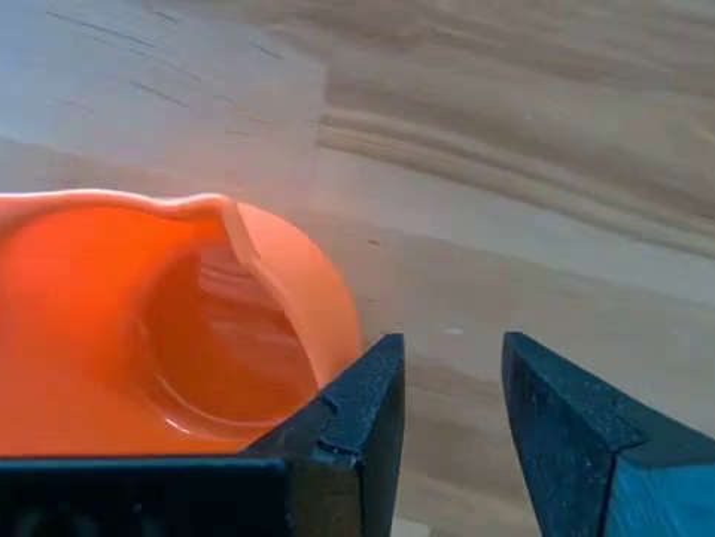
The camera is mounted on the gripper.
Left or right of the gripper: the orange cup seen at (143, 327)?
Left, no doubt.
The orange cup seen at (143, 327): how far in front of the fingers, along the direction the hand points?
Still 2.7 centimeters.
